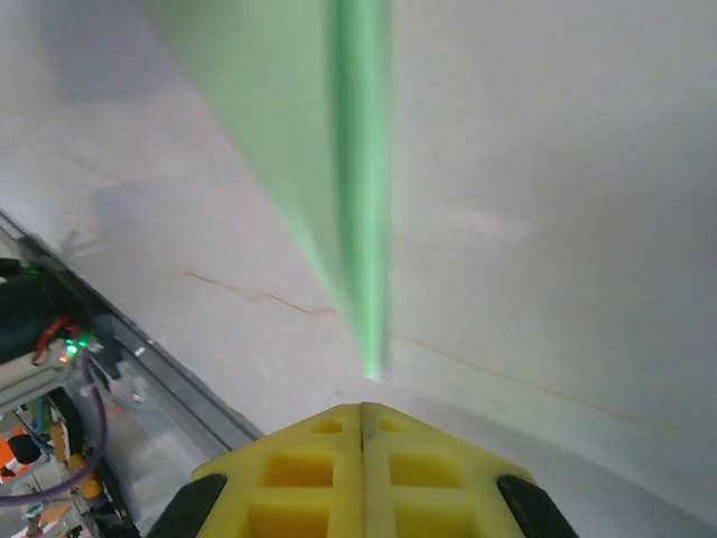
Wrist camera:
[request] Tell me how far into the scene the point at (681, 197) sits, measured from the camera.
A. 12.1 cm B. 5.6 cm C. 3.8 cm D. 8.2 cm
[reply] B.
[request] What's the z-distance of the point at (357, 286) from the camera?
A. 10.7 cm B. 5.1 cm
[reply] A.
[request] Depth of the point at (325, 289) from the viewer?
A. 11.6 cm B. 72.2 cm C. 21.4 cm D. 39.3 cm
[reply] A.
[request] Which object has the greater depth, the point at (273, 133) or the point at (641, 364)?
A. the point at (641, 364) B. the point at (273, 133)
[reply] B.
